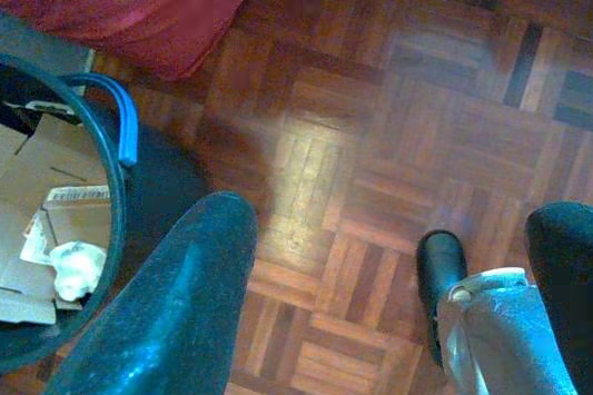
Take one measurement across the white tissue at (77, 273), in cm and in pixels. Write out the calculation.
Actual size ≈ 6.4 cm
Edge pixels: (77, 242), (77, 297)
Size in pixels = 297 − 242 = 55 px
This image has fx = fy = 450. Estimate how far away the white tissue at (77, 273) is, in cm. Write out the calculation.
Depth = focal length × actual size / size in pixels = 450 × 6.4 / 55 = 52.4 cm
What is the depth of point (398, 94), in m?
0.647
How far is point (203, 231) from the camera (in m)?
0.079
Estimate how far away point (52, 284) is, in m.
0.514
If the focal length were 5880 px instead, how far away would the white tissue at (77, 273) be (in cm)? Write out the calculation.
Depth = focal length × actual size / size in pixels = 5880 × 6.4 / 55 = 684.2 cm
